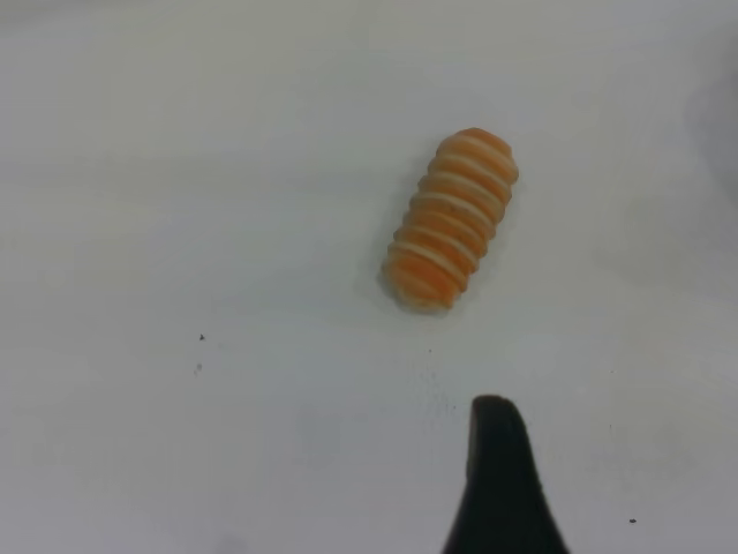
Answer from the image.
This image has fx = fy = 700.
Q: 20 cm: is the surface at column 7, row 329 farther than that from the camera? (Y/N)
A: Y
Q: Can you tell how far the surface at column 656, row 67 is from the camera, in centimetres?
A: About 59.9 cm.
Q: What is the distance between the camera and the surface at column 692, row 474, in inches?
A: Estimated at 18.0 in.
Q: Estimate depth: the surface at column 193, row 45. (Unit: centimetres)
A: Maybe 57.9 cm.
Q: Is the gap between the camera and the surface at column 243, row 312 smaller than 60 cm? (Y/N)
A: Y
